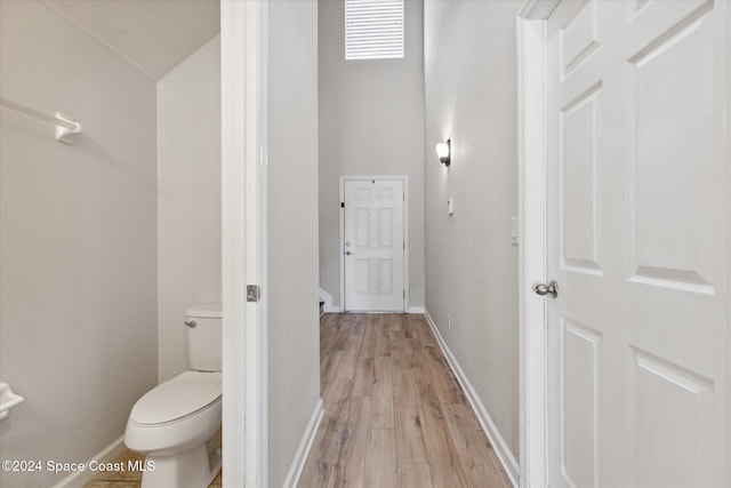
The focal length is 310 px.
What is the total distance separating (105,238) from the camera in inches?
62.8

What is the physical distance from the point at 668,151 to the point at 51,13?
2.26 metres

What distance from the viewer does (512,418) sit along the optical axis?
140cm

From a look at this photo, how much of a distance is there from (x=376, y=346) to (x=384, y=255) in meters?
1.79

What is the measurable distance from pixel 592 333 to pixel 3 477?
212cm

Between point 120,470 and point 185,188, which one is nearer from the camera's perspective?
point 120,470

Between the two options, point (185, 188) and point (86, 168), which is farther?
point (185, 188)

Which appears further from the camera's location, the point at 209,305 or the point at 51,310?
the point at 209,305

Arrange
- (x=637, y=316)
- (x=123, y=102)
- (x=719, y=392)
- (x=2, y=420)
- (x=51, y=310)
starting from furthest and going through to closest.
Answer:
1. (x=123, y=102)
2. (x=51, y=310)
3. (x=2, y=420)
4. (x=637, y=316)
5. (x=719, y=392)

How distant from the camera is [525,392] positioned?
1216 mm

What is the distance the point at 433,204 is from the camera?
3816 millimetres

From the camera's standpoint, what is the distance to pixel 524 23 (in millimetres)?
1245

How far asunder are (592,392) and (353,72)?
16.3 feet

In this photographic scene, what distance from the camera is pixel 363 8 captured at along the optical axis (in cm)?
477

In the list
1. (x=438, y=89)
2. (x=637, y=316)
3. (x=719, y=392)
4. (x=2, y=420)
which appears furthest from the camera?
(x=438, y=89)

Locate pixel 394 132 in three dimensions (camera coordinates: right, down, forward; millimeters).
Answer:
(440, -1692, 4734)

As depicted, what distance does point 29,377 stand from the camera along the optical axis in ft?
4.08

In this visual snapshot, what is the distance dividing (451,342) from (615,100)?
218 centimetres

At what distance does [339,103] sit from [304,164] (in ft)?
11.8

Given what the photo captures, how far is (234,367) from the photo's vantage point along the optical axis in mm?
991

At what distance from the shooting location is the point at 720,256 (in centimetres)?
60

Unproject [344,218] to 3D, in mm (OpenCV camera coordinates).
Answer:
(-323, -384, 4789)

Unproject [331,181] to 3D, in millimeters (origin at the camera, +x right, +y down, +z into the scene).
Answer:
(-518, -965, 4812)
